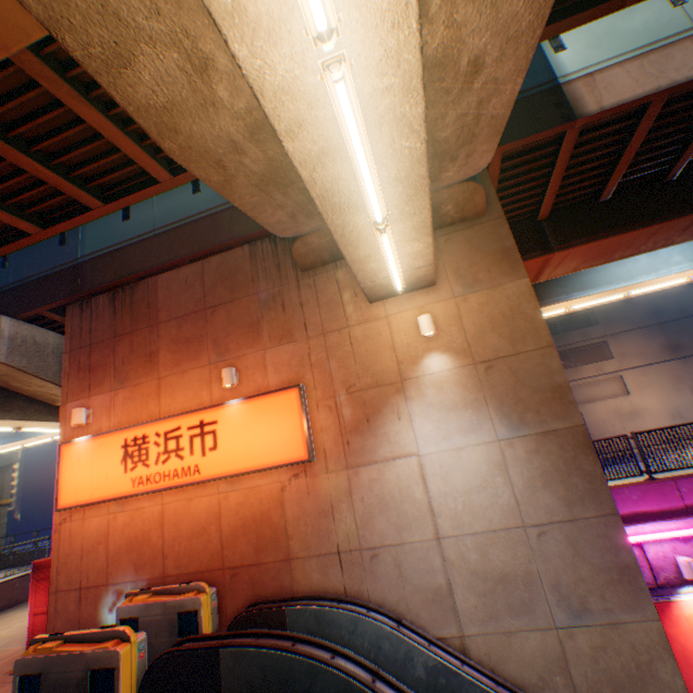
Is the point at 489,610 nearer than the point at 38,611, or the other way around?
the point at 489,610

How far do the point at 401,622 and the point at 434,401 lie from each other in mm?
3922

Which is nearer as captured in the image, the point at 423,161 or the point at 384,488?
the point at 423,161

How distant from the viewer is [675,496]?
901cm

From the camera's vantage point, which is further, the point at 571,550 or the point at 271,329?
the point at 271,329

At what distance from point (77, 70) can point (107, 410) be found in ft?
24.2

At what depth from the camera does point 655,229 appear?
10285 mm

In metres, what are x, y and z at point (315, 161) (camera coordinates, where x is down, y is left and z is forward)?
(-2.08, 0.35, 3.92)

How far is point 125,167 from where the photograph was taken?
718 centimetres

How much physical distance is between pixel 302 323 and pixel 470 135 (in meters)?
4.94

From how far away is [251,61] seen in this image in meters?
2.86

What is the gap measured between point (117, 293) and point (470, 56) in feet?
33.8

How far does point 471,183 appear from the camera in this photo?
7.04 metres

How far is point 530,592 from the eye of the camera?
588 cm

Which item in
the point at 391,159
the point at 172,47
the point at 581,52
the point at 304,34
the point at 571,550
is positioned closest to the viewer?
the point at 304,34

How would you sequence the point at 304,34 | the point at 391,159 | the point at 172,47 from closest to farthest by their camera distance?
the point at 304,34, the point at 172,47, the point at 391,159

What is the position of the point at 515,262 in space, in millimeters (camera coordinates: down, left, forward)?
(-1772, -3561, 7319)

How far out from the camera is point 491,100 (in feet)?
15.4

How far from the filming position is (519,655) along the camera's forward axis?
5716 mm

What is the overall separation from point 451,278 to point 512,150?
3.97 m

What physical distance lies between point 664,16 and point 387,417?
10915mm

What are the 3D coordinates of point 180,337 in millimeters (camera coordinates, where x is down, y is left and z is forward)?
(-240, 4340, 9119)

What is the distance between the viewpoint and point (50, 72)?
500 cm
